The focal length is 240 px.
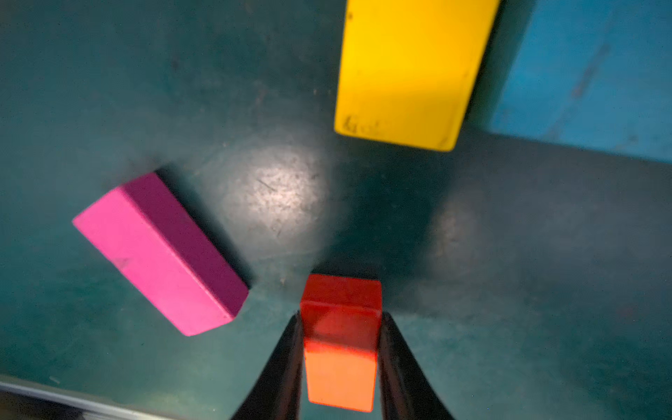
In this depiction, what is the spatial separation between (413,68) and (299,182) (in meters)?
0.047

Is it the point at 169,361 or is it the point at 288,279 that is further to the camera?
the point at 169,361

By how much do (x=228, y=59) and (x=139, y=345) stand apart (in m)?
0.154

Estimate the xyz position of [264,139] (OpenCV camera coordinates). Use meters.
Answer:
(-0.024, -0.019, 0.078)

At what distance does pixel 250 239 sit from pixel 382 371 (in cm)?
6.8

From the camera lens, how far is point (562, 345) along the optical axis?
0.323ft

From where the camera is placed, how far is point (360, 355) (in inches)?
3.65

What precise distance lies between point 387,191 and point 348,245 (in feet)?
0.082

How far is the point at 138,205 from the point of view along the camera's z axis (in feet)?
0.256

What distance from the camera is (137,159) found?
8.7 centimetres

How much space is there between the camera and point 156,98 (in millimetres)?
77

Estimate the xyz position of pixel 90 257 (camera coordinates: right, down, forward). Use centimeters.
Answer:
(-11.4, 2.4, 11.0)

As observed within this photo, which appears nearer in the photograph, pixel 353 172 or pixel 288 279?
pixel 353 172

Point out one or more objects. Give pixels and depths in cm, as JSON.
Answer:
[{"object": "yellow block", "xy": [410, 72], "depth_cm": 5.4}, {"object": "red block", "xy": [340, 349], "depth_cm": 9.3}]

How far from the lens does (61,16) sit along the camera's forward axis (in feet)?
0.232

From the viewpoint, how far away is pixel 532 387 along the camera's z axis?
11.0 cm

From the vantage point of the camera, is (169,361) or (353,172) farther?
(169,361)

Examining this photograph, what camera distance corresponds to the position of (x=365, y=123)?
0.194 feet
